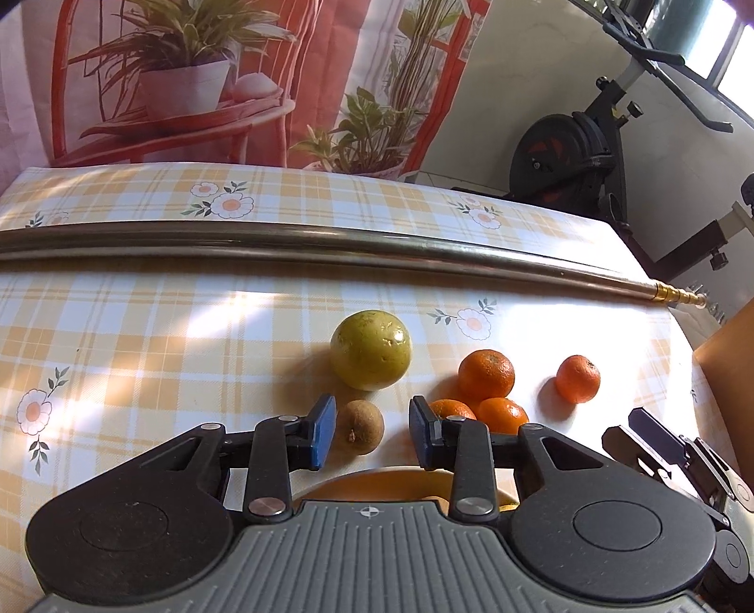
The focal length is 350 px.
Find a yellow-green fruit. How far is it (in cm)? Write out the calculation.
Position in the image: (370, 345)
Edge pixels: (330, 350), (411, 350)
Span in pixels = 411 − 330 = 81 px
Physical span ≈ 4.5 cm
Distance from the camera = focal length × physical span / span in pixels = 350 × 4.5 / 81 = 19.4 cm
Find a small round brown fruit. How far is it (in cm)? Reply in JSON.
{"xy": [359, 424], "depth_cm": 17.2}
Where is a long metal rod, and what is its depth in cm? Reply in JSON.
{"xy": [258, 241], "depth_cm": 23.2}
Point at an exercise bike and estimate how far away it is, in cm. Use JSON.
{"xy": [566, 164], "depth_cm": 96.6}
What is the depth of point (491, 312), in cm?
28.2
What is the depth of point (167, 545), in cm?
4.4
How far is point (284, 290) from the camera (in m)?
0.241
